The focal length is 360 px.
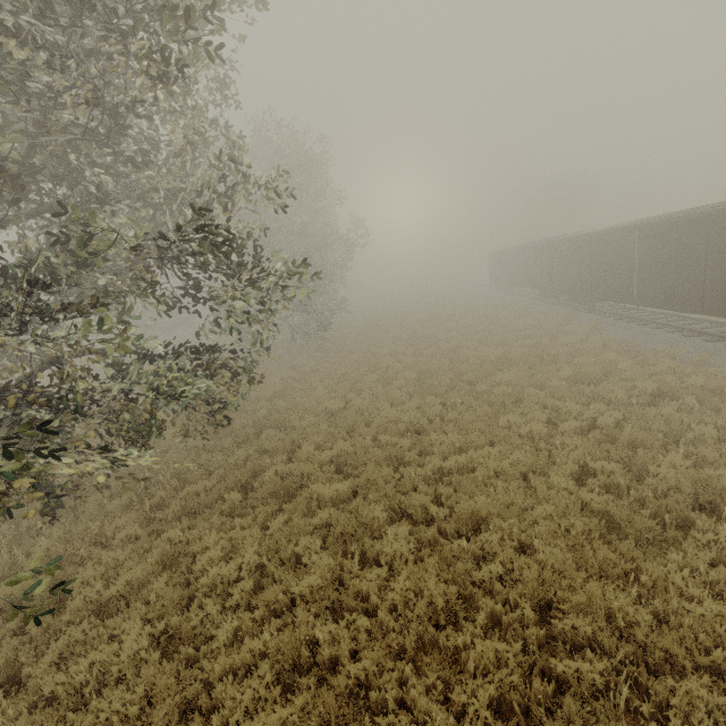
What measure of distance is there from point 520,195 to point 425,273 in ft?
74.9

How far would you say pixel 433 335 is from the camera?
23.8 meters

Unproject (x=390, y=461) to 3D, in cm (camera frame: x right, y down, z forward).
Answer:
(72, 254, 940)

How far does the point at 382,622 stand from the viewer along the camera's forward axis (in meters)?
5.30

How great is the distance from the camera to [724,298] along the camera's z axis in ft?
40.8

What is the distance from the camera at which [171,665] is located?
15.6 ft

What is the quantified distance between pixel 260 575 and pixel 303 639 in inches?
74.2

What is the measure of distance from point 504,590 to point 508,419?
5486 millimetres

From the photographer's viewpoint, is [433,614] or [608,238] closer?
[433,614]

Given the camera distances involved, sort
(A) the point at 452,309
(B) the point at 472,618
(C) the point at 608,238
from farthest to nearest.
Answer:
(A) the point at 452,309, (C) the point at 608,238, (B) the point at 472,618

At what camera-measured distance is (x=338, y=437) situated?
1141 centimetres

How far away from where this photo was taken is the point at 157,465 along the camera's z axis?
20.3 feet

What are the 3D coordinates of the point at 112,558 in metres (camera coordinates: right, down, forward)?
(-5.11, 4.00, 7.42)

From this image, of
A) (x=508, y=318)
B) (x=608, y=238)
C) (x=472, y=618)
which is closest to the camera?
(x=472, y=618)

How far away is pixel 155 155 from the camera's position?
921 centimetres

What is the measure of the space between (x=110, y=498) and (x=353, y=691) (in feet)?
28.2

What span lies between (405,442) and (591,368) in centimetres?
809

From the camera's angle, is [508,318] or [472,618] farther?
[508,318]

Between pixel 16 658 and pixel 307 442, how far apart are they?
6708 millimetres

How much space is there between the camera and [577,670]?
4320 millimetres

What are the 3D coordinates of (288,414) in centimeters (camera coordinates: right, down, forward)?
(-285, 198, 1392)

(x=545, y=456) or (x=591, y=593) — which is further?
(x=545, y=456)

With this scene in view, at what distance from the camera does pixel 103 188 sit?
276 inches
